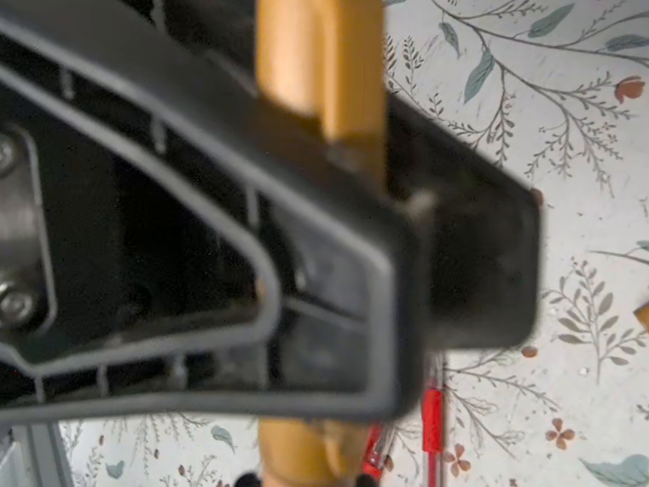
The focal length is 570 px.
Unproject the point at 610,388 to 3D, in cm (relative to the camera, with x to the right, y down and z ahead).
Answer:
(13.2, 6.1, 27.5)

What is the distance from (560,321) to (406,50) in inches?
9.32

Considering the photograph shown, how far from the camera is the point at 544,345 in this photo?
0.986 ft

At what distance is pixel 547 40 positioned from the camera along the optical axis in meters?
0.361

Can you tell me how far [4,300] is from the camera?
0.077 meters

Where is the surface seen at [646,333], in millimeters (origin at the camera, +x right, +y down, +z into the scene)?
(148, 38, 272)

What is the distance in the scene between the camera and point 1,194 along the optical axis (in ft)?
0.240

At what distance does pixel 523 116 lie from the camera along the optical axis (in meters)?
0.354

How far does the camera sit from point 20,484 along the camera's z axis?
58.4 cm

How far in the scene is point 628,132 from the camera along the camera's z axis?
30.7cm

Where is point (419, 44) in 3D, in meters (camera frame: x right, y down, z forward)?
(0.073, -0.146, 0.436)

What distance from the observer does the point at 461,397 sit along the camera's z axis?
1.049ft

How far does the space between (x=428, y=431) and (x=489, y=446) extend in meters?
0.032

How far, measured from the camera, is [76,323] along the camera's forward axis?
0.258ft
